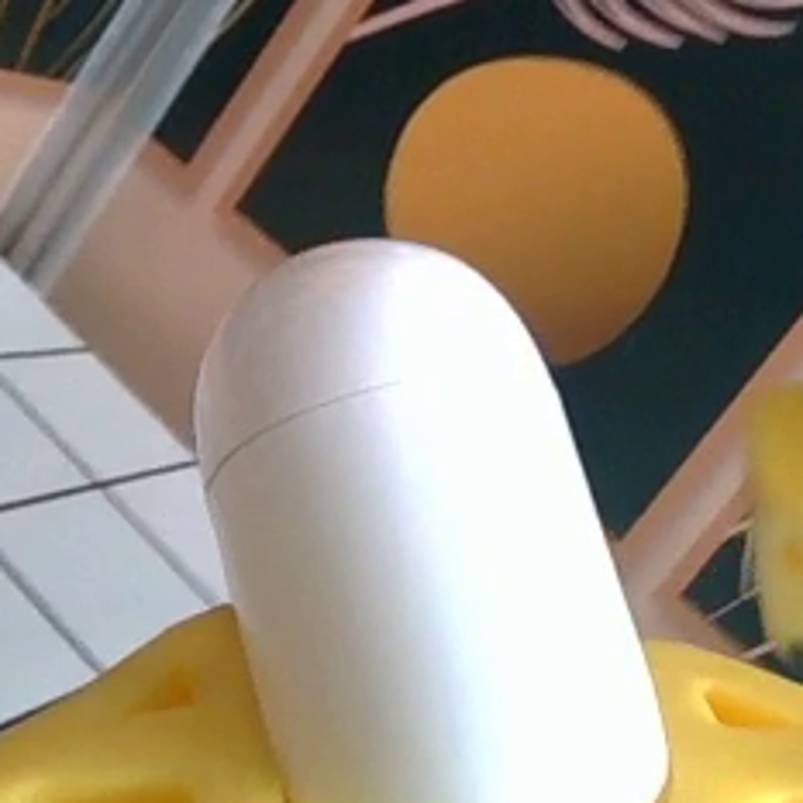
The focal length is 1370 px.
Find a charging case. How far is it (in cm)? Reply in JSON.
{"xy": [422, 594], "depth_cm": 6.8}
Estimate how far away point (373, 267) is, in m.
0.078
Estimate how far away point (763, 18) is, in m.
0.729
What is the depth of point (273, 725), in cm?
7.1
